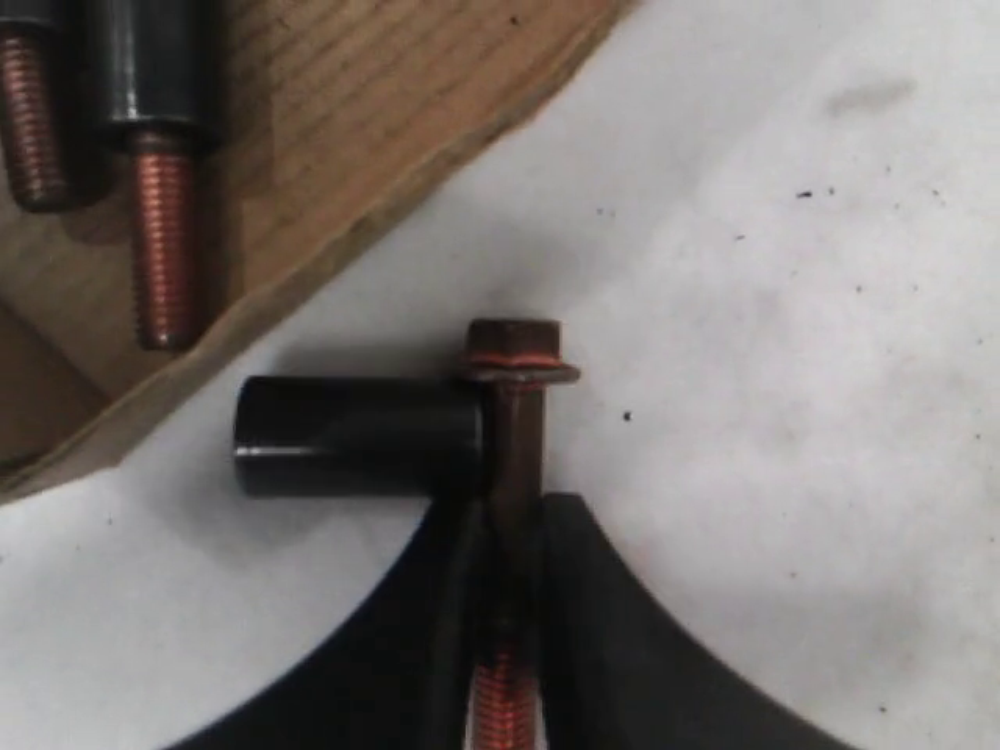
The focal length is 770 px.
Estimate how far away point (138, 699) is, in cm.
11.4
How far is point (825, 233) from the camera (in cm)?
13.5
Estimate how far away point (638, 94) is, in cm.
13.0
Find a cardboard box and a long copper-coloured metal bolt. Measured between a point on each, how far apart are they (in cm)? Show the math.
Cardboard box: at (363, 100), depth: about 12.2 cm
Long copper-coloured metal bolt: at (164, 246), depth: about 10.8 cm
Gap in the image plane: about 3.5 cm
Depth gap = 12.2 - 10.8 = 1.4 cm
Distance = sqrt(gap in the image plane^2 + depth gap^2) = sqrt(3.5^2 + 1.4^2) = 3.8 cm
